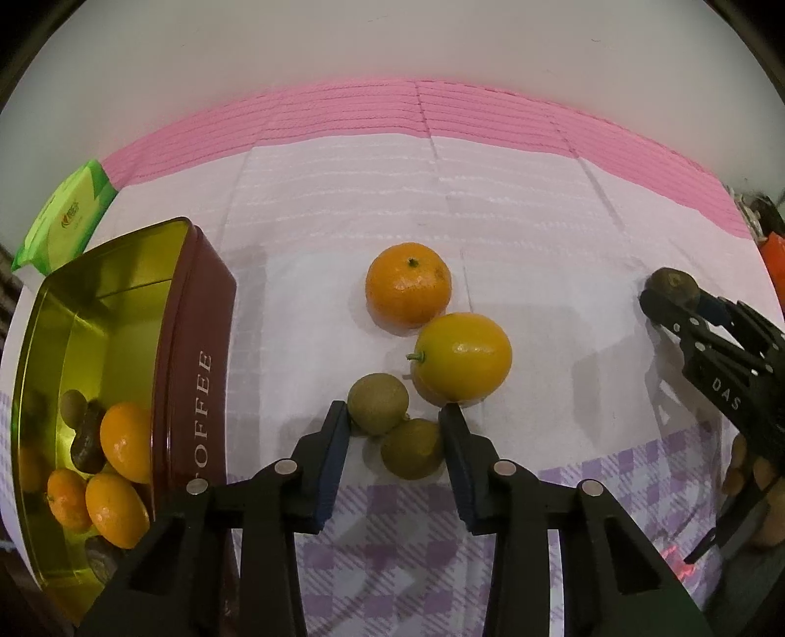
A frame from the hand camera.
The photo shows the coffee tin located at (196, 353), relative to the mandarin, on the left.
With respect to the coffee tin located at (196, 353), the yellow-orange fruit located at (461, 357) is positioned to the right in the frame.
